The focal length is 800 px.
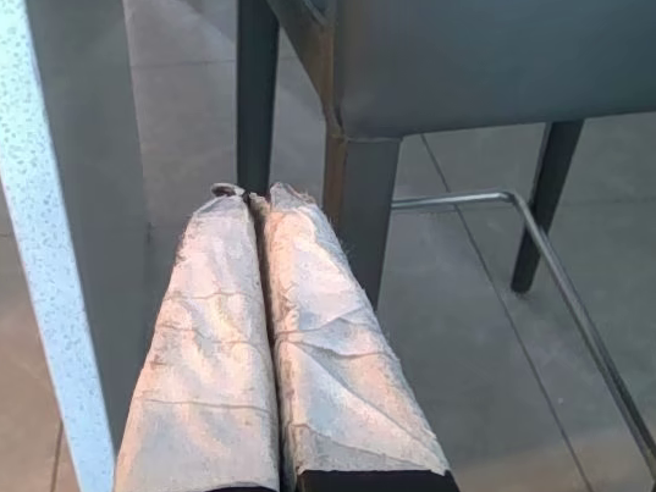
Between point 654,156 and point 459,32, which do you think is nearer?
point 459,32

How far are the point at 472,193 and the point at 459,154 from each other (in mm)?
161

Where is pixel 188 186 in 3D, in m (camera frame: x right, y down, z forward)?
(-0.248, -0.105, 1.399)

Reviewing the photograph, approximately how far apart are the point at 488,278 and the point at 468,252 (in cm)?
6.7

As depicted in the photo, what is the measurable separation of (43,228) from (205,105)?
110.5 cm

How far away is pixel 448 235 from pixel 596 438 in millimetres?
416

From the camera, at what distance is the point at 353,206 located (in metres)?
0.538

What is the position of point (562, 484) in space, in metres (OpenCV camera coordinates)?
(0.261, 0.272, 0.961)

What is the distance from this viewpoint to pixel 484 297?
47.74 inches

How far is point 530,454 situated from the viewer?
0.991 m

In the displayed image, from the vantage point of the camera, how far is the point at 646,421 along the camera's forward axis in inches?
41.21

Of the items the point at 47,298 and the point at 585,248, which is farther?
the point at 585,248

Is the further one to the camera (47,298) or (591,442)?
(591,442)

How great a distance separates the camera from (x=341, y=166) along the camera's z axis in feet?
1.723

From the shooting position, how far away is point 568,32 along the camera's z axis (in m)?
0.479

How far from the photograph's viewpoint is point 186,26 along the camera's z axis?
192.7 cm

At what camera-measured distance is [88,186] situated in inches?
25.76
